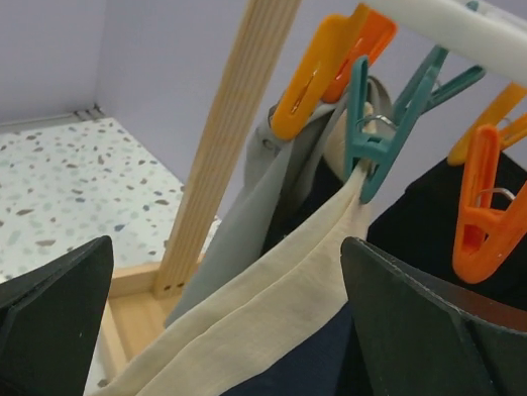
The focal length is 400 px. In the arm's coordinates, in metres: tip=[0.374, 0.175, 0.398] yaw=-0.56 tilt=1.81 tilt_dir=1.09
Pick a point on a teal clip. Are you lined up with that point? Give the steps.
Teal clip: at (376, 147)
Going straight down, the gripper lands at: (198, 312)
Gap right in the picture ≈ 0.051 m
Gap up in the picture ≈ 0.033 m
Picture right, in the arm's axes = (cos(yaw), sin(yaw)) = (cos(-0.56), sin(-0.56)) = (0.847, -0.531)
Picture up, in the arm's axes = (-sin(yaw), cos(yaw)) = (0.531, 0.847)
Move = gap right * picture right + gap up * picture up = 0.051 * (0.847, -0.531) + 0.033 * (0.531, 0.847) = (0.061, 0.001) m
New position = tip + move = (0.374, 0.175) + (0.061, 0.001) = (0.435, 0.176) m
Length of the move = sqrt(0.061^2 + 0.001^2) = 0.061 m
Lined up (within 0.02 m)? 0.061 >= 0.02, so no
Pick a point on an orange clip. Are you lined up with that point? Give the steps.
Orange clip: at (488, 232)
Going straight down, the gripper lands at: (198, 312)
Gap right in the picture ≈ 0.093 m
Gap up in the picture ≈ 0.003 m
Picture right, in the arm's axes = (cos(yaw), sin(yaw)) = (cos(-0.56), sin(-0.56)) = (0.847, -0.531)
Picture up, in the arm's axes = (-sin(yaw), cos(yaw)) = (0.531, 0.847)
Move = gap right * picture right + gap up * picture up = 0.093 * (0.847, -0.531) + 0.003 * (0.531, 0.847) = (0.080, -0.047) m
New position = tip + move = (0.374, 0.175) + (0.080, -0.047) = (0.454, 0.128) m
Length of the move = sqrt(0.080^2 + (-0.047)^2) = 0.093 m
Lined up (within 0.02 m)? 0.093 >= 0.02, so no
